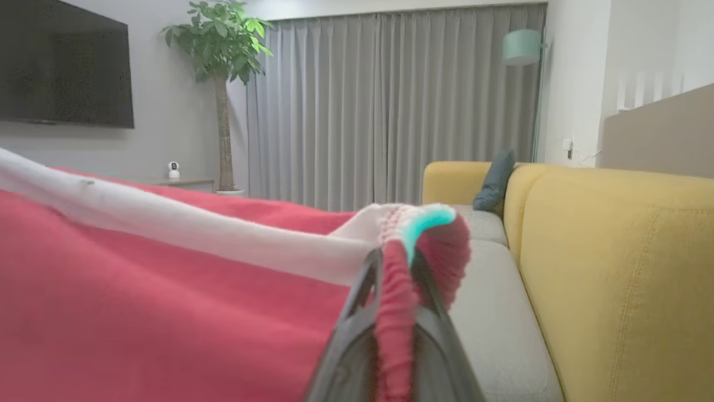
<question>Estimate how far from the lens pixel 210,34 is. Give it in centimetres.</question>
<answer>Roughly 331.5 centimetres from the viewpoint.</answer>
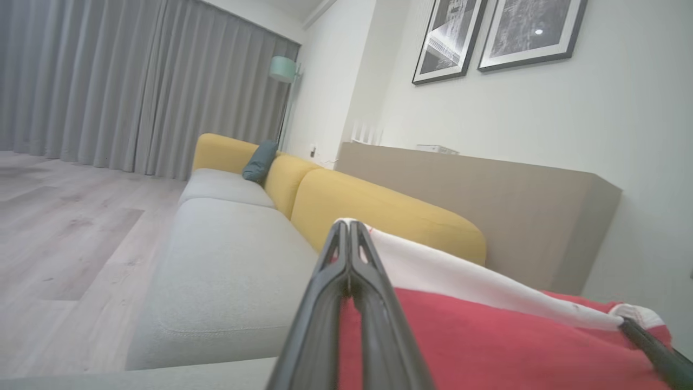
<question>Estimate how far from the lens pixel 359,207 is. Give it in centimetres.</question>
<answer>Roughly 101.7 centimetres from the viewpoint.</answer>
